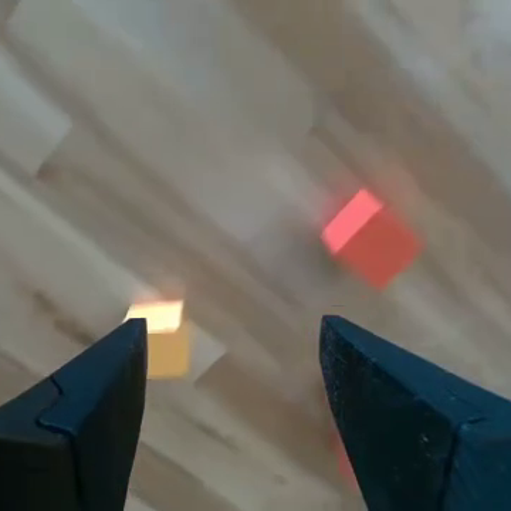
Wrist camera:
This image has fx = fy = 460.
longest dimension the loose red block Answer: I make the loose red block about 4.2 cm.
